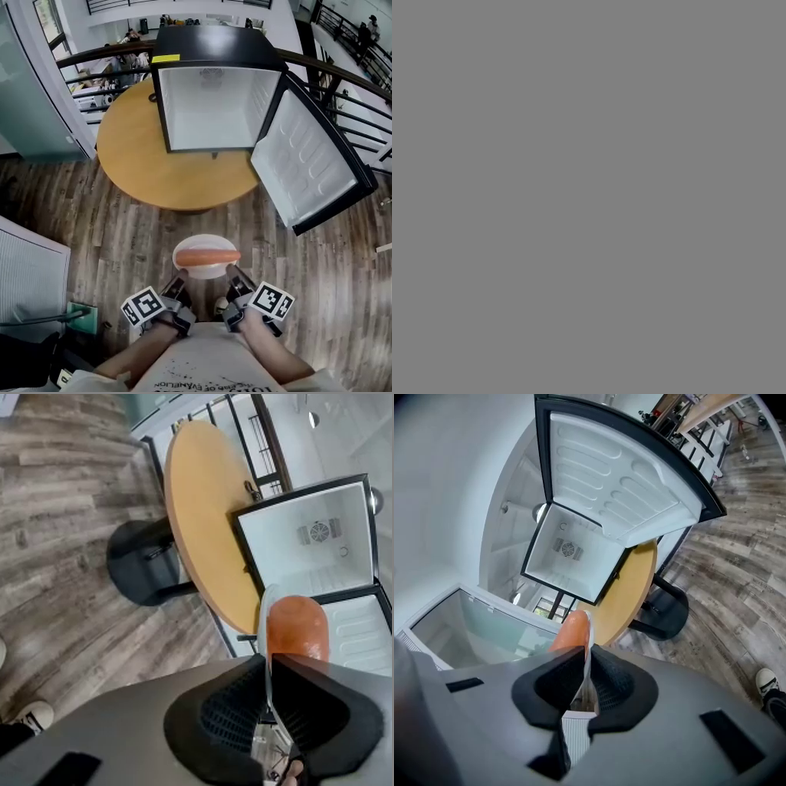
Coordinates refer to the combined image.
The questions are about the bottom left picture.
Which object has the greater depth, the sausage located at (295, 627) or the surface at (363, 592)?
Options: the surface at (363, 592) | the sausage located at (295, 627)
the surface at (363, 592)
What's the camera's distance to the surface at (349, 424)?
Options: 46.4 inches | 71.5 inches | 110.3 inches | 170.2 inches
71.5 inches
Estimate how far from the lens the surface at (158, 620) is.
Options: 102.3 inches | 218.2 inches | 465.7 inches | 47.9 inches
47.9 inches
So how far away from us is the surface at (329, 551) in this picture?
Options: 24.0 inches | 15.4 inches
24.0 inches
I'd like the distance from the camera to the surface at (357, 559).
Options: 19.6 inches | 9.4 inches
19.6 inches
